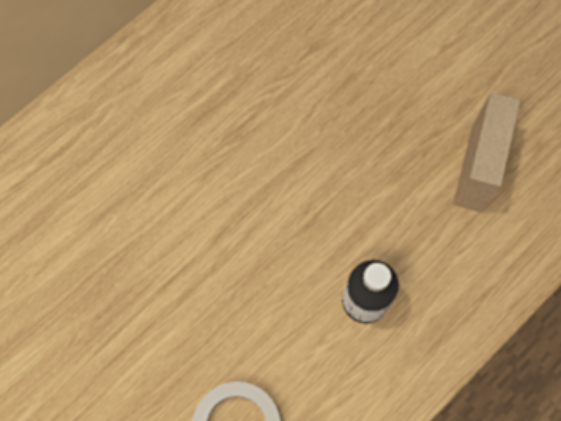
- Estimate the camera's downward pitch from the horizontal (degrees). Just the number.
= 70
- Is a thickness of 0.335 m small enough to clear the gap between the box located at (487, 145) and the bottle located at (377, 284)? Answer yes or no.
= no
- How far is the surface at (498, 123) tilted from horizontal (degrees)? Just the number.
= 0
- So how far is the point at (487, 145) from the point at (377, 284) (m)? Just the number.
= 0.247
